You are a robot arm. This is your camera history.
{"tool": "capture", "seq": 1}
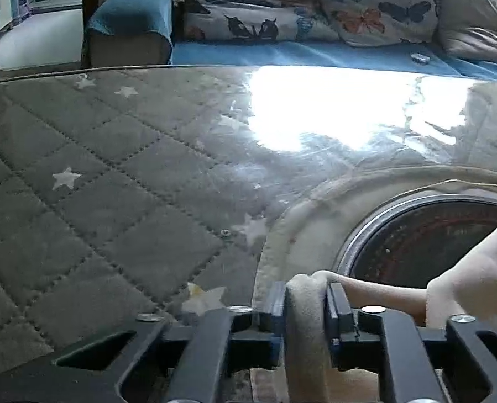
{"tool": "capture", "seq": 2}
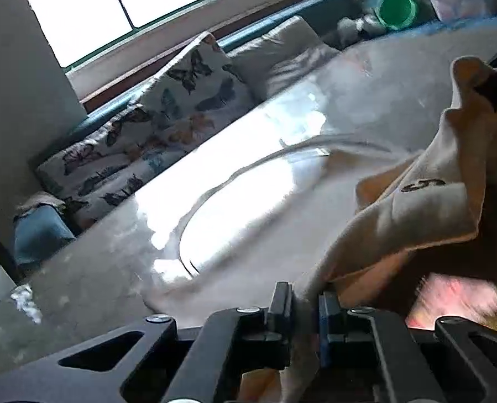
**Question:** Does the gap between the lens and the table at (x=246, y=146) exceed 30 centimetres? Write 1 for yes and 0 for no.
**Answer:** 1

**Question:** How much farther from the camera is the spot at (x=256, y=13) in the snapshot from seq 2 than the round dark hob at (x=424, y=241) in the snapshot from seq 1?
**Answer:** 240.9 centimetres

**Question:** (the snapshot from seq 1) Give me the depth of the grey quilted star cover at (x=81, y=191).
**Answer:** about 26.0 centimetres

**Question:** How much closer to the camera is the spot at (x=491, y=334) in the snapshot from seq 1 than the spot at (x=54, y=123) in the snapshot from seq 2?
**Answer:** 187.6 centimetres

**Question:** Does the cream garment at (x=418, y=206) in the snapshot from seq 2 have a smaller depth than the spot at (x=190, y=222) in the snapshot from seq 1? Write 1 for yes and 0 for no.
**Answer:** 1

